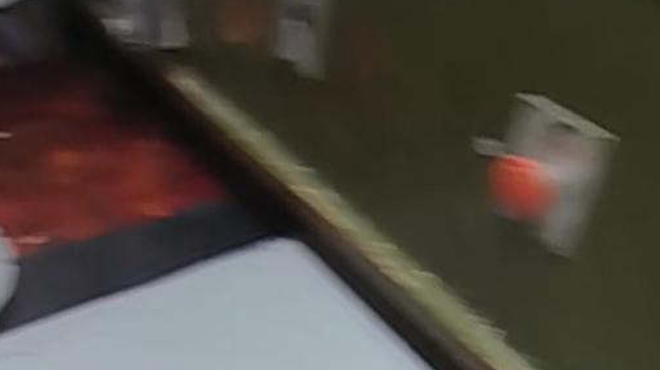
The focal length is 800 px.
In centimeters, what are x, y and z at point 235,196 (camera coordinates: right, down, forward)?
(-9.8, 1.1, 82.6)

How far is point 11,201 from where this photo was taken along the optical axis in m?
0.81

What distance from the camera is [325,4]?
684mm

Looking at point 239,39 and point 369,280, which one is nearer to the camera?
point 369,280

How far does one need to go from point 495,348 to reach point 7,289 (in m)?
0.40

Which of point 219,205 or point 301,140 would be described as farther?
point 219,205

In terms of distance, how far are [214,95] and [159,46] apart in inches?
3.49

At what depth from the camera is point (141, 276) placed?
0.71 metres

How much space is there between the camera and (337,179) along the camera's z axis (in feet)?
2.44

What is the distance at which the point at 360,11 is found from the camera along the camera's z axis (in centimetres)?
65.8

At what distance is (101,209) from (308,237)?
238 mm

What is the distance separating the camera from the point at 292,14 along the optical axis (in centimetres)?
71.7

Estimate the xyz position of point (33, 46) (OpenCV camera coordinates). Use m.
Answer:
(-0.490, -0.229, 1.281)

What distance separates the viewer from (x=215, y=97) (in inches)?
32.40

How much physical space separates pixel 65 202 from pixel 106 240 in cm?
7.9

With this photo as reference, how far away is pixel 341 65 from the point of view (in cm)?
70.1

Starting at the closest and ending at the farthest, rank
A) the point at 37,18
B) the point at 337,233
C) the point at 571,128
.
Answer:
the point at 571,128
the point at 337,233
the point at 37,18

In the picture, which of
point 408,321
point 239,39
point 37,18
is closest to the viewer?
point 408,321

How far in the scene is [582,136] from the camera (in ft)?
1.64

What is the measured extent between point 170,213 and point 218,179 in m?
0.06

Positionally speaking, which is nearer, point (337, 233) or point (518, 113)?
point (518, 113)

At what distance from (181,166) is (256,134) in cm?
13.8

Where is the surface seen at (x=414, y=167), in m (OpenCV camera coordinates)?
(0.073, -0.016, 0.712)
